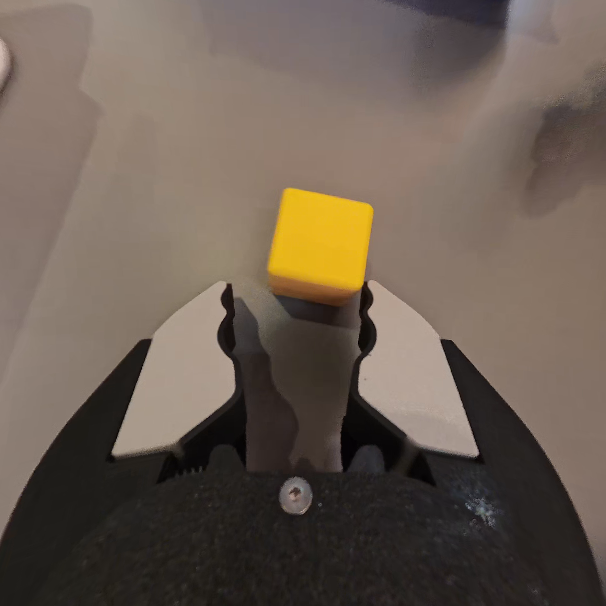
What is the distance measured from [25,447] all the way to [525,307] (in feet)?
0.900

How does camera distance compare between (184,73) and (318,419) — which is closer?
(318,419)

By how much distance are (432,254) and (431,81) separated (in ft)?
0.413

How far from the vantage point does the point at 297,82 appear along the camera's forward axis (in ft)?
0.602

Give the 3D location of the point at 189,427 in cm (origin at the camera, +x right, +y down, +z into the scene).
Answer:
(-2.6, 2.9, 6.4)

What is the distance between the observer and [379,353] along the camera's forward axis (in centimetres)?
8.4

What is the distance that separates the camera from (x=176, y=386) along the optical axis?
73 mm

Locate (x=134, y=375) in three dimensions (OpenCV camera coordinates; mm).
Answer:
(-47, 20, 76)

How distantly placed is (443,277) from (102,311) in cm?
19.2

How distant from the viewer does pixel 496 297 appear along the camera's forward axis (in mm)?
165

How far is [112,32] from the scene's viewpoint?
18.0cm

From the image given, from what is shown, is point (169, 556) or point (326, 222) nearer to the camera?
point (169, 556)

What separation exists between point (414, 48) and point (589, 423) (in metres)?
0.262

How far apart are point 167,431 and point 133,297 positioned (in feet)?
0.362

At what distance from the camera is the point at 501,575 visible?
4.1cm

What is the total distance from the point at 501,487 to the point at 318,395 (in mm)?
98

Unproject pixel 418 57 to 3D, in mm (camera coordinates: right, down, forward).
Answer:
(81, -172, 195)

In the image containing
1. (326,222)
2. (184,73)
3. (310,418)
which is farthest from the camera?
(184,73)

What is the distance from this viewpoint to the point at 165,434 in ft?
0.204

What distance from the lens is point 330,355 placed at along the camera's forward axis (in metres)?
0.151

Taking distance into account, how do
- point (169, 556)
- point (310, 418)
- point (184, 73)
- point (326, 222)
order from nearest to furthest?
point (169, 556), point (326, 222), point (310, 418), point (184, 73)

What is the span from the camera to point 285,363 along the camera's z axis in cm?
14.8

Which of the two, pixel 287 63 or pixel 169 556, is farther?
pixel 287 63
